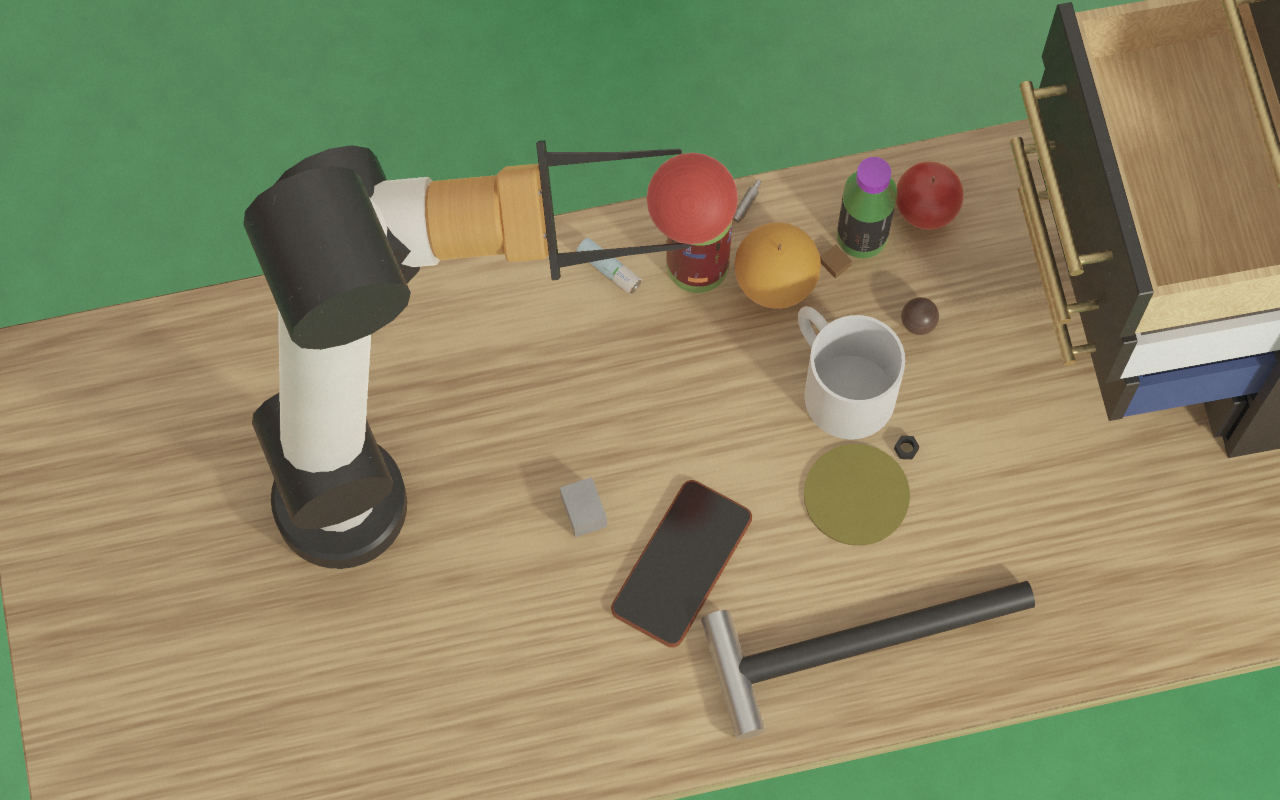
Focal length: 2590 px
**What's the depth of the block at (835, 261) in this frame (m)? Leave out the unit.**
2.39

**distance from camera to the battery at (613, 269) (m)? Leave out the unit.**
2.38

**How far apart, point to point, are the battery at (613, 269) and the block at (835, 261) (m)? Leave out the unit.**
0.21

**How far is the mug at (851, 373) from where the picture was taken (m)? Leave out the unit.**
2.36

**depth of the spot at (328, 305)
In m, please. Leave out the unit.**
1.80

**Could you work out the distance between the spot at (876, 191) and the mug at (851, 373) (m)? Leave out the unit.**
0.18

